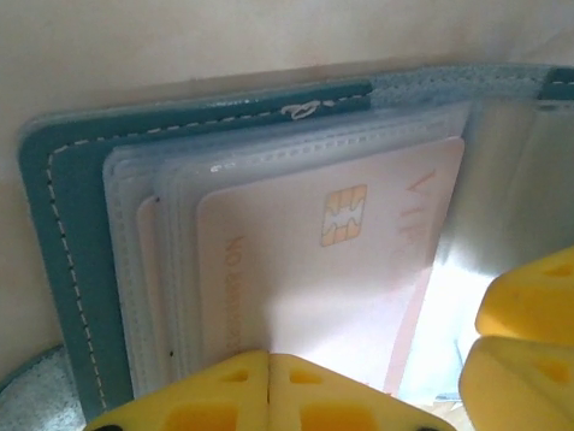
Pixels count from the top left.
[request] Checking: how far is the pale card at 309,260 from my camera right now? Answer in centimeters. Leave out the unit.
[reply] 8.7
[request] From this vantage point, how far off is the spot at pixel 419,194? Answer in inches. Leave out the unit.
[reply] 3.7
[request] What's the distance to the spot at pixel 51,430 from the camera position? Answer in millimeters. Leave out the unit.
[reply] 81
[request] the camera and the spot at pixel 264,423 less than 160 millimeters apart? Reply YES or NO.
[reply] YES
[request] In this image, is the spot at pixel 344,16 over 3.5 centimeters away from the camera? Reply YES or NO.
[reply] YES
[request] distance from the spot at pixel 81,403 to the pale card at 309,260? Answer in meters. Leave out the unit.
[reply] 0.048
